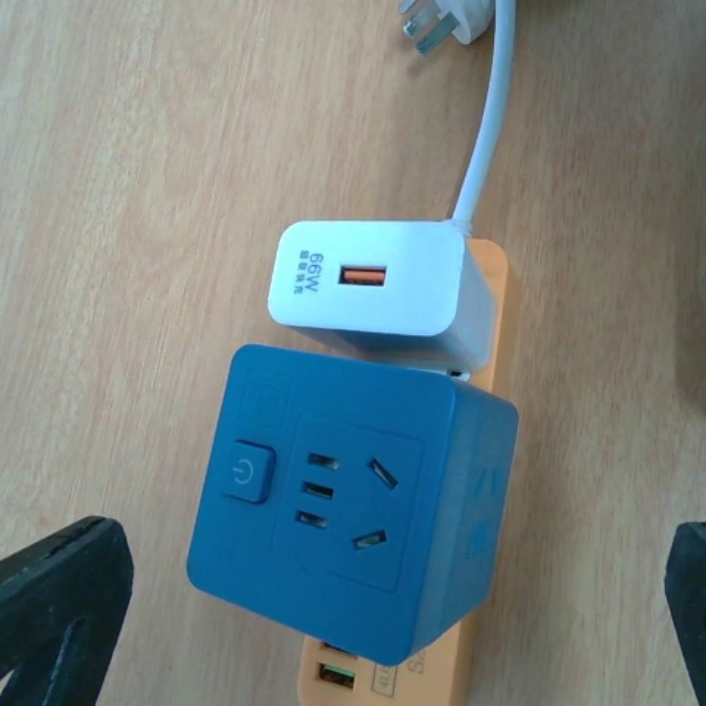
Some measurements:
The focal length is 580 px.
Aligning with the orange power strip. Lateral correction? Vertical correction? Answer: 2.0 centimeters left; 10.2 centimeters down
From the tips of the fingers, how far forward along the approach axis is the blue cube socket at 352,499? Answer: 2.4 centimeters
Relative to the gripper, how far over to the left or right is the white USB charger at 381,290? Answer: 0.5 centimeters left
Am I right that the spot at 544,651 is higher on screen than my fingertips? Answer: Nope
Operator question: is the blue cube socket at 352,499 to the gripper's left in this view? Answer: Yep
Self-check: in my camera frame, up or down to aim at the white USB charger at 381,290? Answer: Up
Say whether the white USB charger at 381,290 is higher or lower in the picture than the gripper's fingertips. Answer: Higher
